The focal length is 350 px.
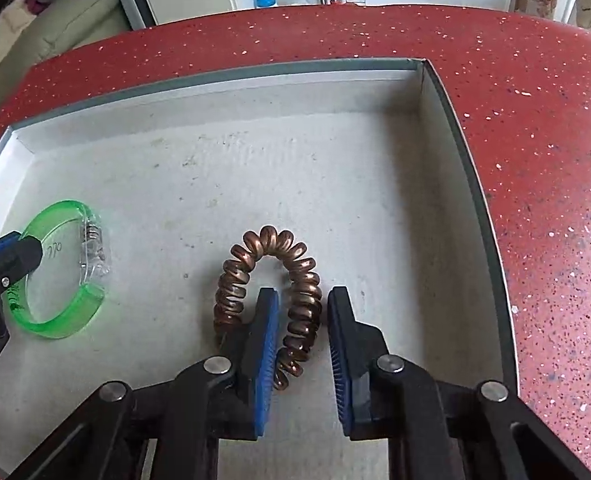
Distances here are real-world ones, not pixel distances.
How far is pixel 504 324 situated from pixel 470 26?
0.249 meters

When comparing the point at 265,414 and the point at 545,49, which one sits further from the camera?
the point at 545,49

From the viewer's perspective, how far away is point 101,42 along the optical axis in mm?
288

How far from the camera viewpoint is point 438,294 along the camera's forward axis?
5.03 inches

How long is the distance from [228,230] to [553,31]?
12.99 inches

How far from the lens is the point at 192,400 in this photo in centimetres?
6.4

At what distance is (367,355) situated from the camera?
0.269 feet

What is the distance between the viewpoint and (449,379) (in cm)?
11.1

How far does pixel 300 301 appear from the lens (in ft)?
0.403

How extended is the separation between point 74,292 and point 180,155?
9.4 cm

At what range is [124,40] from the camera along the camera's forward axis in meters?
0.277

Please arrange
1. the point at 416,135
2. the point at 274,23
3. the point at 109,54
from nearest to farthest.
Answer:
the point at 416,135, the point at 274,23, the point at 109,54

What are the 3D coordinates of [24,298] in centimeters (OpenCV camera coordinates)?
(-15.1, 3.6, 14.8)

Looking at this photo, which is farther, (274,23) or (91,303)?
(274,23)

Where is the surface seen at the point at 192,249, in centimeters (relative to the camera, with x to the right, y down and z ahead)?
(-4.6, 0.5, 15.1)

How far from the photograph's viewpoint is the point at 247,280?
131 mm

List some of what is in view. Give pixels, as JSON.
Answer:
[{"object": "copper coil hair tie", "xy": [275, 277]}]
